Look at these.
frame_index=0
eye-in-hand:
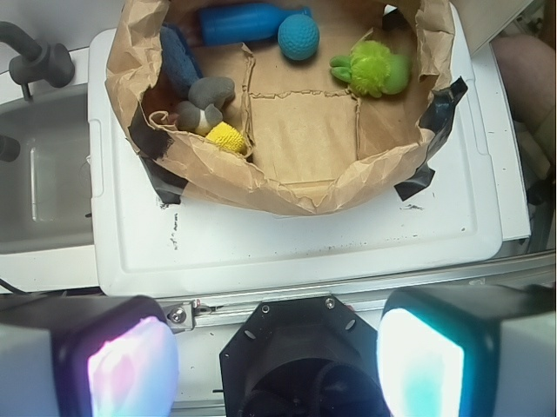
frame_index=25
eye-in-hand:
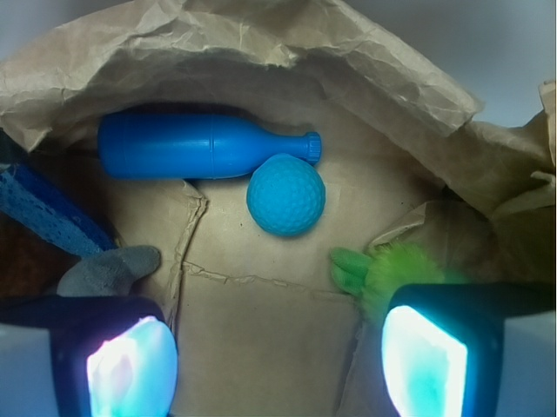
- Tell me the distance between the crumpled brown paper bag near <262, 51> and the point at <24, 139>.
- 7.8 cm.
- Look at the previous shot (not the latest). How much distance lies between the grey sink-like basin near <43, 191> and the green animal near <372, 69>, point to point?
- 40.0 cm.
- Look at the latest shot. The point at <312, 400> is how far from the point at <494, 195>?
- 14.6 cm.
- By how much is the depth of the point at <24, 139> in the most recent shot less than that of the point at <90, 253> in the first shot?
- 21.1 cm.
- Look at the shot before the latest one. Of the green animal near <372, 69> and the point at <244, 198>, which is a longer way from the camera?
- The green animal near <372, 69>.
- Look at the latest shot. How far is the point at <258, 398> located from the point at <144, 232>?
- 12.0 cm.
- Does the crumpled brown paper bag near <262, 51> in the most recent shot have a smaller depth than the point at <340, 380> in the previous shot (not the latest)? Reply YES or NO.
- YES.
